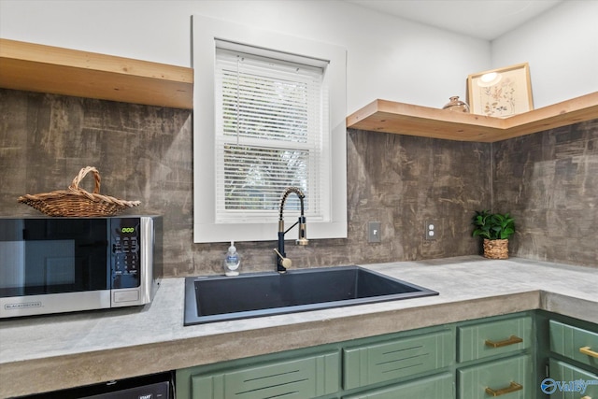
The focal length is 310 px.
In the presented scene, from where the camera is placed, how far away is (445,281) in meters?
1.45

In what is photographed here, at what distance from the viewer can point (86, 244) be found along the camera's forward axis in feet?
3.24

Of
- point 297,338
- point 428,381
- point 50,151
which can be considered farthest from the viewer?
point 50,151

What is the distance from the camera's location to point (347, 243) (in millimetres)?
1832

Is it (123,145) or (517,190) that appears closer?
(123,145)

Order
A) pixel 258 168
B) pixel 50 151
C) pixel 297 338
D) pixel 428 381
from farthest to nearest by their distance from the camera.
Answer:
1. pixel 258 168
2. pixel 50 151
3. pixel 428 381
4. pixel 297 338

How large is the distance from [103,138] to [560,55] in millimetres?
2674

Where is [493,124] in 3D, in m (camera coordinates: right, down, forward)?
(1.16, -0.44, 1.82)

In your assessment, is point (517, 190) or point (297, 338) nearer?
point (297, 338)

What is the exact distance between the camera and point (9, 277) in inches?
36.2

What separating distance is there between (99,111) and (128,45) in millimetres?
346

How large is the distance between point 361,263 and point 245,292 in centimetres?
73

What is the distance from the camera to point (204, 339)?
0.86 meters

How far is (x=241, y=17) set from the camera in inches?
64.8

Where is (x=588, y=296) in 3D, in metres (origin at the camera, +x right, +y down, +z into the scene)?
(1.13, 0.38, 1.19)

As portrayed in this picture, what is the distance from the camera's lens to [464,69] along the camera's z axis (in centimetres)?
224

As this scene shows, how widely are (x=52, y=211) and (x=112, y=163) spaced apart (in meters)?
0.44

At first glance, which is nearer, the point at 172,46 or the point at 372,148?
the point at 172,46

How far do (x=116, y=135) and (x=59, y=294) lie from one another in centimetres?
77

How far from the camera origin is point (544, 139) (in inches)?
77.5

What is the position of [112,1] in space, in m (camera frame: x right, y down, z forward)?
(-0.87, -0.92, 1.43)

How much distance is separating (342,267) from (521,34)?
80.9 inches

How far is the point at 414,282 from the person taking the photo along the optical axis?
143 centimetres
